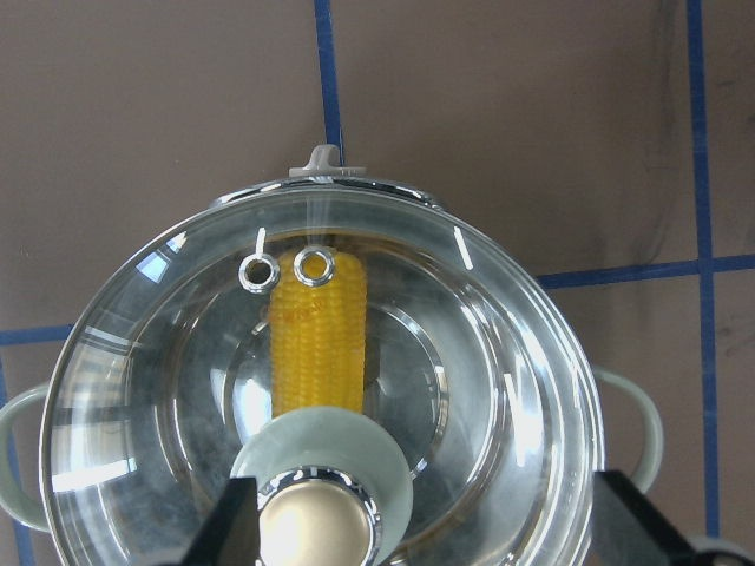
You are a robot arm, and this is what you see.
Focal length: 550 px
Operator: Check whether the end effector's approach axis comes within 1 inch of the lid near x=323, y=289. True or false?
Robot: False.
